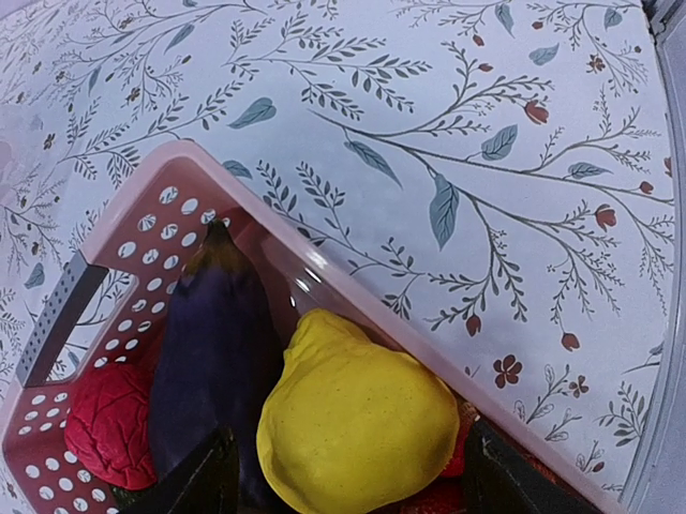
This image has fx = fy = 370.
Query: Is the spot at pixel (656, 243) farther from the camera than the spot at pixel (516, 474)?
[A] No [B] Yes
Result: B
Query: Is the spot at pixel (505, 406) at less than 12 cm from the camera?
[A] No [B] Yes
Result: A
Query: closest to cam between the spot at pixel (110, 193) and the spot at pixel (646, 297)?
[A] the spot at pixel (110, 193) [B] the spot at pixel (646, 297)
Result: B
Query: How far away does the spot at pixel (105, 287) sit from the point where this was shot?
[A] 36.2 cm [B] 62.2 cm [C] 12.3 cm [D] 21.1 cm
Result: D
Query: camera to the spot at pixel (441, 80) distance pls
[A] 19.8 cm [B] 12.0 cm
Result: A
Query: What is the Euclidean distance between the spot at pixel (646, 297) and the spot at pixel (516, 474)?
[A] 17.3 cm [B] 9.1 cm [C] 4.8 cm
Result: A
